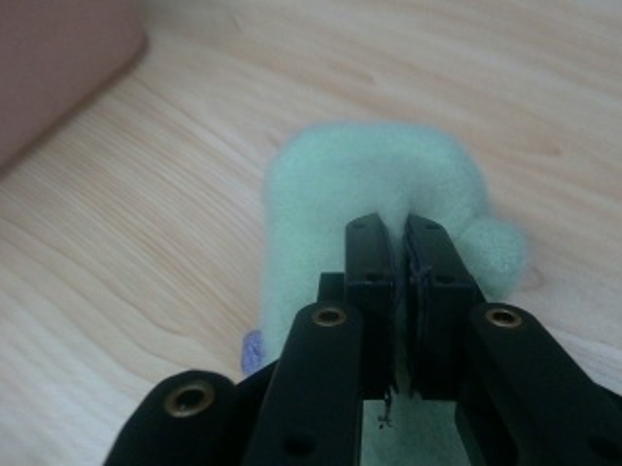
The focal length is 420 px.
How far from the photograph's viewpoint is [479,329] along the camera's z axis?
66mm

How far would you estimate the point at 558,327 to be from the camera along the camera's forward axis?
0.146 metres

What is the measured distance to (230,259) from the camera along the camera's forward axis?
18.1 cm

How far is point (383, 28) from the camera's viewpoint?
0.233 meters

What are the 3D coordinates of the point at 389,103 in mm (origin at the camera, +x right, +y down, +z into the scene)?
(39, -64, 206)

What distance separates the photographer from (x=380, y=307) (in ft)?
0.252

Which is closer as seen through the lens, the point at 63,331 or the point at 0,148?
the point at 63,331

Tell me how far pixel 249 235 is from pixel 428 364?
0.121 meters

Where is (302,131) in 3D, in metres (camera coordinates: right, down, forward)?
(-0.004, -0.050, 0.207)

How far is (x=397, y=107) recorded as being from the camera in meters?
0.205

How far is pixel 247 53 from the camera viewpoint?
0.238 meters

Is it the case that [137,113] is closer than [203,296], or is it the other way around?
[203,296]

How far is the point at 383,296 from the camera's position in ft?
0.250

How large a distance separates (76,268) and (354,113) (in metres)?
0.144

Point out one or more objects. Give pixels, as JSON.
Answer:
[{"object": "pale green mitten", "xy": [366, 204]}]

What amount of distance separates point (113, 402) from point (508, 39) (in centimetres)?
24.9

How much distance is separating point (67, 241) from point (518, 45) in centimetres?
24.1

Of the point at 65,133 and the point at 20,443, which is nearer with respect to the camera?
the point at 20,443
